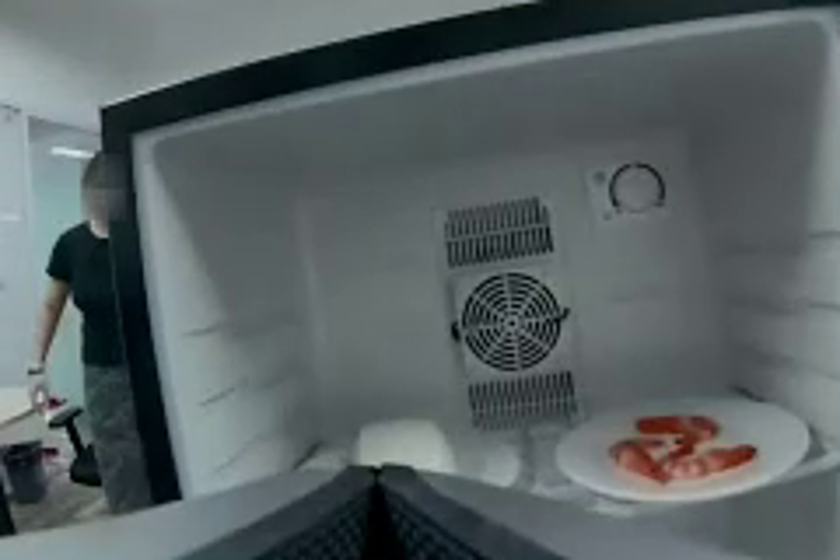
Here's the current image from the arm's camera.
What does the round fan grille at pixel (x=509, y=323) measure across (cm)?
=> About 8.4 centimeters.
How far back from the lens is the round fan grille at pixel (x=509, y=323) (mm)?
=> Roughly 442 millimeters from the viewpoint.
